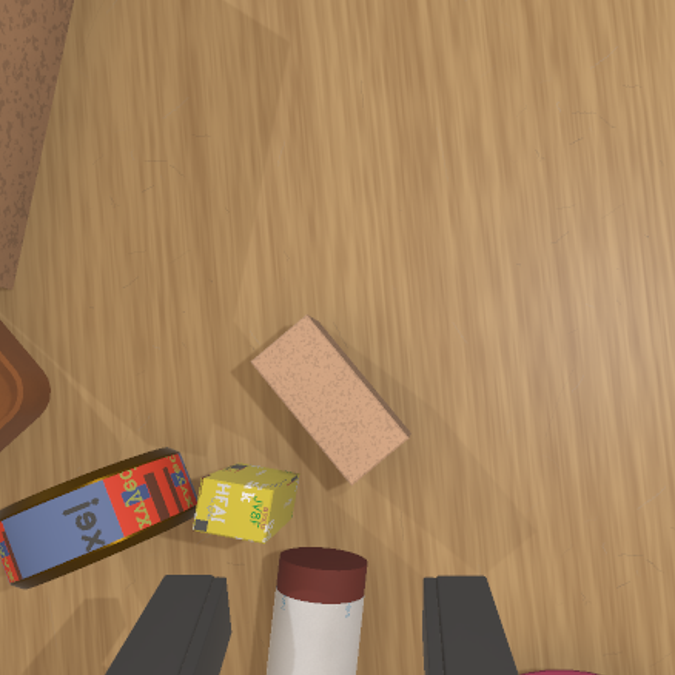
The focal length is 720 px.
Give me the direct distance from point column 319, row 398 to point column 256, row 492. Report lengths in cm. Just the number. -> 5.2
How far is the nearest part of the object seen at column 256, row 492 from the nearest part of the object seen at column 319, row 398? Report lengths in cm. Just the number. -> 2.3
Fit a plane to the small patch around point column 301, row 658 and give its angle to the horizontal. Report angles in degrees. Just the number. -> 7
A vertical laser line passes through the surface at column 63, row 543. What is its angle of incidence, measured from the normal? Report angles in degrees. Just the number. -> 6
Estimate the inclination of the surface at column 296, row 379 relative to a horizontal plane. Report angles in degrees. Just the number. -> 0
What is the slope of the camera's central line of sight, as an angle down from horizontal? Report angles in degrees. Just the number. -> 81
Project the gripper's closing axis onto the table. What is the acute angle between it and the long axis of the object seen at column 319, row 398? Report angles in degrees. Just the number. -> 50
